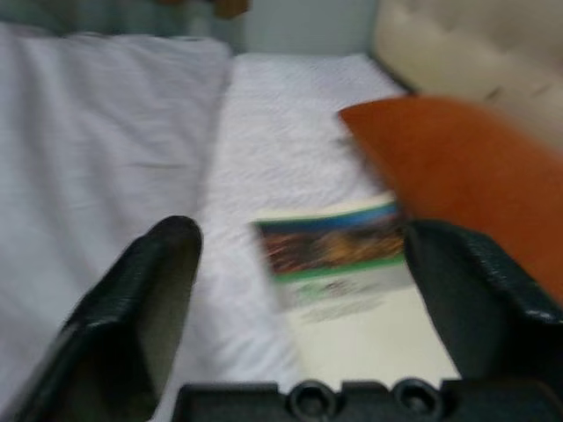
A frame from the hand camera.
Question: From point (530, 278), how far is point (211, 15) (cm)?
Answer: 94.8 centimetres

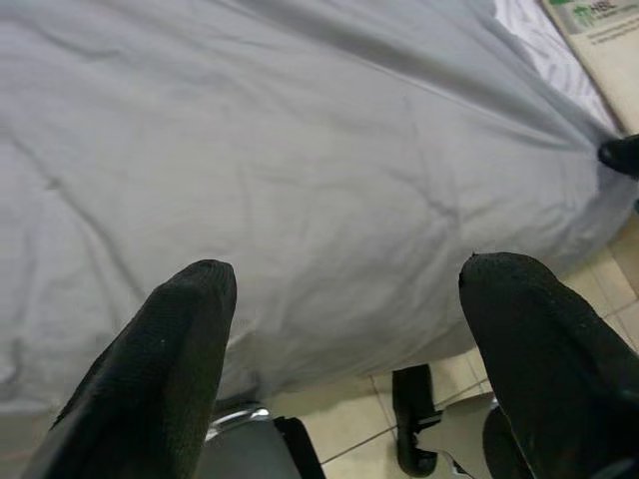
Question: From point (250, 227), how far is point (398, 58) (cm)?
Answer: 14.1 centimetres

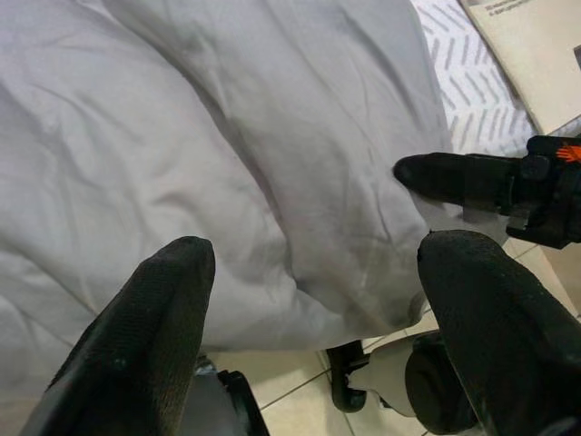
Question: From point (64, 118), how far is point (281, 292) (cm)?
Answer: 16.7 centimetres

